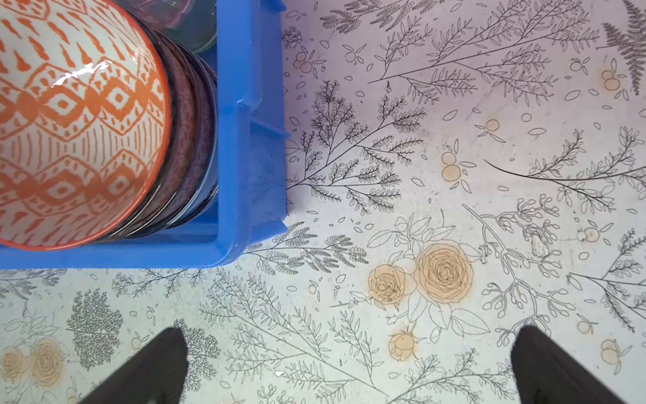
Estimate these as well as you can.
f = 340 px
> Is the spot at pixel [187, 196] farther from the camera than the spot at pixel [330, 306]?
No.
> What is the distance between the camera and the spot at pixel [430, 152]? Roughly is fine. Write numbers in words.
Two hundred forty millimetres.
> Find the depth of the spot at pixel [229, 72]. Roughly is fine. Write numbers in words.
One hundred seventy-six millimetres.
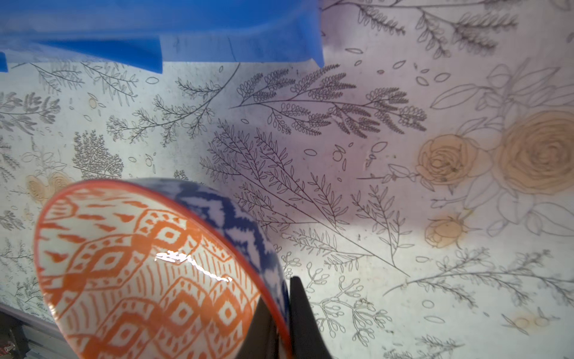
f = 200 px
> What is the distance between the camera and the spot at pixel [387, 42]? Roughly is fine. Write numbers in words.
One hundred four millimetres.
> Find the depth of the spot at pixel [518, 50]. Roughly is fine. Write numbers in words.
Ninety-three millimetres.
